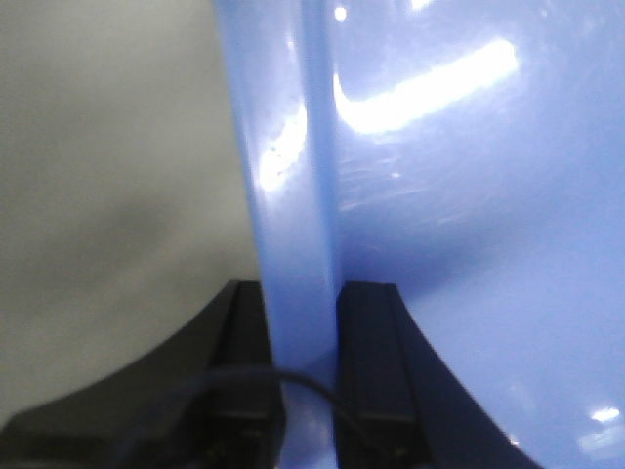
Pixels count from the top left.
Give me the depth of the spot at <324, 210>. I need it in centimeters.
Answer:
9.1 centimeters
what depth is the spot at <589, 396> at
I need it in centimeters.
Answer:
16.0 centimeters
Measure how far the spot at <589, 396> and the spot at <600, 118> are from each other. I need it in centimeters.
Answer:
9.1 centimeters
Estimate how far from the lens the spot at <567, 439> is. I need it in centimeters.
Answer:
16.5 centimeters
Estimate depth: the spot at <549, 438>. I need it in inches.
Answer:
6.5 inches
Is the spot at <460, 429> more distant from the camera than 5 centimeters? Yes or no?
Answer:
Yes
